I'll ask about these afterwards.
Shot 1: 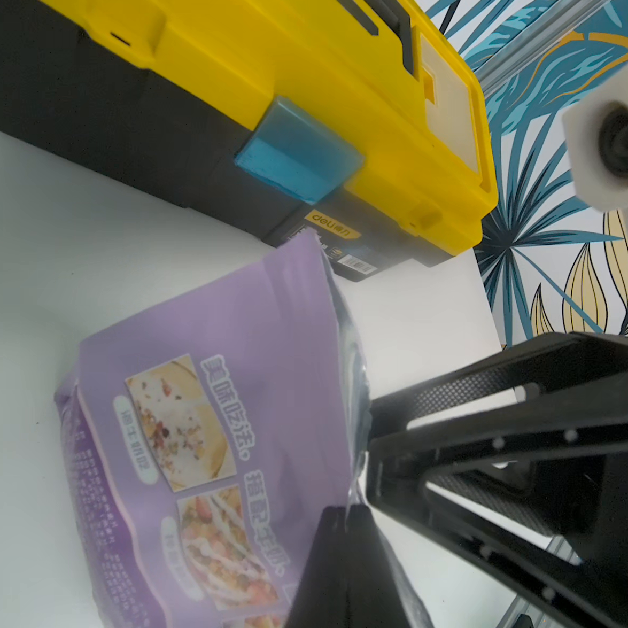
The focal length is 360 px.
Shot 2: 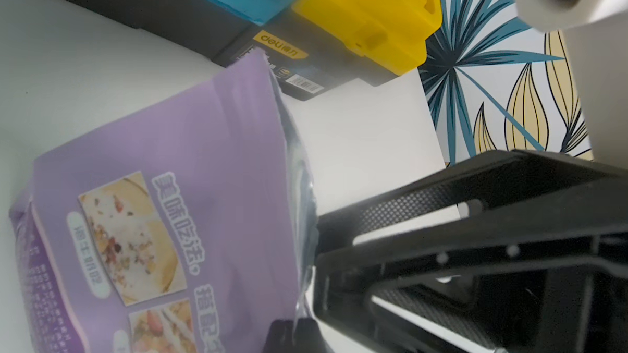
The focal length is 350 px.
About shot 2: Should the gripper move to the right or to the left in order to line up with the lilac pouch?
left

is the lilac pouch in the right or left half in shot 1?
left

